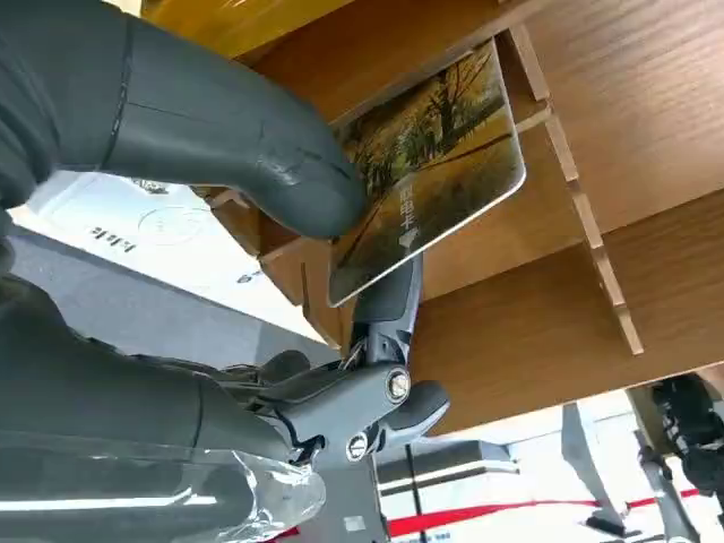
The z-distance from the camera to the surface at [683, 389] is 67.2 in.
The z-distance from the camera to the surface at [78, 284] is 61.4 in.
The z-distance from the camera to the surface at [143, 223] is 9.1 in.
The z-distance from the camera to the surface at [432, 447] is 193.5 in.
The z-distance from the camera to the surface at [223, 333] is 79.1 in.
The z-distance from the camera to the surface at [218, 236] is 9.8 in.
